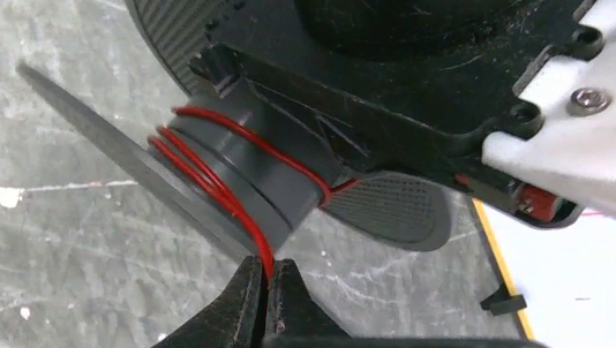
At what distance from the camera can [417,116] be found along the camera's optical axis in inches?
3.61

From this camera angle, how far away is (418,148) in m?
0.099

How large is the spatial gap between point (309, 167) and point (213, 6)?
0.073 meters

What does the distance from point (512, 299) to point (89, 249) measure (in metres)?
0.365

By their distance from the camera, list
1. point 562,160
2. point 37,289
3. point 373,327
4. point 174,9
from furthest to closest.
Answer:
point 373,327 → point 37,289 → point 174,9 → point 562,160

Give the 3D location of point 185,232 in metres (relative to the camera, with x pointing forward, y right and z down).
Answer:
(0.379, -0.094, 0.045)

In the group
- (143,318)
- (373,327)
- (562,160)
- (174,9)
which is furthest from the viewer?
(373,327)

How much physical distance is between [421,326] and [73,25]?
37.9 centimetres

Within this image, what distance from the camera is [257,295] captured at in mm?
108

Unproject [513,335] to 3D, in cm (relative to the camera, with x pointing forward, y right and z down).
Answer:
(49.0, 20.4, 16.1)

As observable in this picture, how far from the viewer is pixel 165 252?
370 millimetres

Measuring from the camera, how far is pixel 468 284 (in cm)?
47.6

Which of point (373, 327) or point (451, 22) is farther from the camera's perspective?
point (373, 327)

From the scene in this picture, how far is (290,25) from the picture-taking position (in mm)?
120

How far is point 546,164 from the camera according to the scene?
8.0cm

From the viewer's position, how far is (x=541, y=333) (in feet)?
1.517

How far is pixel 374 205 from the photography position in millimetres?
234

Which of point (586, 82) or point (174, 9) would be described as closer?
point (586, 82)

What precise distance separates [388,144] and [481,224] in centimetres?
41.4

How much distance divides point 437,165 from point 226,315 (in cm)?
5.1

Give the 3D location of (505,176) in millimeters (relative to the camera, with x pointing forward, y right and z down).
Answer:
(88, 34, 1)

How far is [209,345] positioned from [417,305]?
39.9cm

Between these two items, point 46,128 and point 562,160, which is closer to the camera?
point 562,160
